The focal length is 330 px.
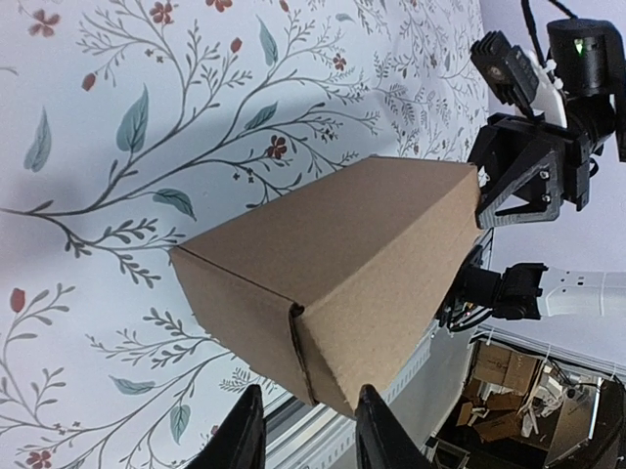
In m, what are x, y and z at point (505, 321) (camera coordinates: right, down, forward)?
(0.478, 0.228, 0.701)

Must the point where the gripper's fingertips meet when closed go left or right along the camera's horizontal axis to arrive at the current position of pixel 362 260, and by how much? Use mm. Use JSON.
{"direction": "right", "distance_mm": 19}

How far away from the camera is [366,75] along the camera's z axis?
250mm

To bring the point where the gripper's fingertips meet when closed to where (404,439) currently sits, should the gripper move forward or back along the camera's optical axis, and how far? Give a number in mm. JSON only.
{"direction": "back", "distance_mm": 30}

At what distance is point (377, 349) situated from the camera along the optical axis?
125mm

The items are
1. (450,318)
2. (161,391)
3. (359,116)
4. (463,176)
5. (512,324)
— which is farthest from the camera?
(512,324)

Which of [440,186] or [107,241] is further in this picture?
[440,186]

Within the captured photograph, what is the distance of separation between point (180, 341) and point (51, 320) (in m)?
0.074

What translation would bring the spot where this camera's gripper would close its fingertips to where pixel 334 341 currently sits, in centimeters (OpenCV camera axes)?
(0.8, -1.5, 1.3)

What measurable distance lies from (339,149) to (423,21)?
0.211 meters

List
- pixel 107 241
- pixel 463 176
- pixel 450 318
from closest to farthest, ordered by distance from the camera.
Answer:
pixel 107 241 → pixel 463 176 → pixel 450 318

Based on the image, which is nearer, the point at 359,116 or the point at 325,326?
the point at 325,326

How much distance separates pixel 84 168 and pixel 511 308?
52.3cm

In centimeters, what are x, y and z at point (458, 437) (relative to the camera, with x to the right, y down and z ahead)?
(191.7, 269.5, 344.6)

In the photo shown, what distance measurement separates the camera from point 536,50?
17.0 centimetres

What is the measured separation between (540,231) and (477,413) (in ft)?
13.106

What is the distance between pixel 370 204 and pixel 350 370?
0.086 metres

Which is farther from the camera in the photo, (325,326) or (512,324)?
(512,324)

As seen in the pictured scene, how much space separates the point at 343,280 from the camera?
0.111 metres

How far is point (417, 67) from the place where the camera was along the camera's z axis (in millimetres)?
310

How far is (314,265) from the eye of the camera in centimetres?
12.2

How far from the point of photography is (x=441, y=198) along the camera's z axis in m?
0.164

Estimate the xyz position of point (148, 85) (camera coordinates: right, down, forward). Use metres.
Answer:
(-0.076, -0.068, 0.134)

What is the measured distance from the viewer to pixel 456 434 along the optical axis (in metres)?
3.489

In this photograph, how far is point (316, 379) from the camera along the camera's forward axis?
0.113m

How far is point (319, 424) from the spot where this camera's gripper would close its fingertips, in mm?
245

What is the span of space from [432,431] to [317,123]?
803 mm
